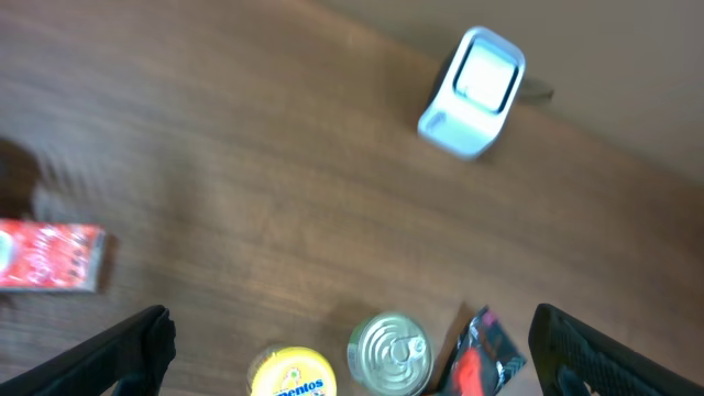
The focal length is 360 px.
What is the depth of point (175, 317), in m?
0.306
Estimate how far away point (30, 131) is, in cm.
31.7
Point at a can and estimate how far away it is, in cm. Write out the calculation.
Position in the image: (389, 353)
Opposite edges: (347, 354), (431, 354)
Size in pixels = 431 − 347 = 84 px
Actual size ≈ 8.0 cm
Distance = focal length × actual size ÷ size in pixels = 360 × 8.0 ÷ 84 = 34.3 cm
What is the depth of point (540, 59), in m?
0.493
